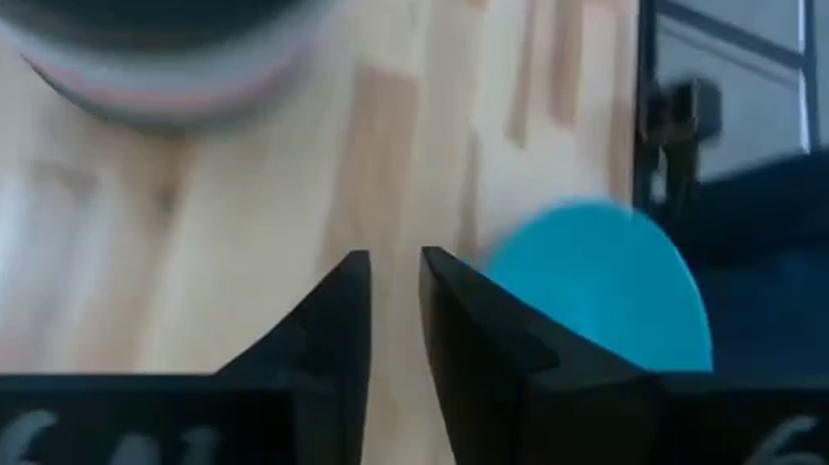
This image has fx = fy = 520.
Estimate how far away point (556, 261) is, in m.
0.341
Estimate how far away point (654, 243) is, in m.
0.335
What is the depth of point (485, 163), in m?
0.381
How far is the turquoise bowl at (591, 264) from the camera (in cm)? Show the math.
Real size ≈ 13.3 cm
Opposite edges: (525, 225), (708, 330)
Apparent size = √((708 - 525)² + (330 - 225)²) = 211 px
Depth = focal length · real size / apparent size = 520 · 13.3 / 211 = 32.8 cm
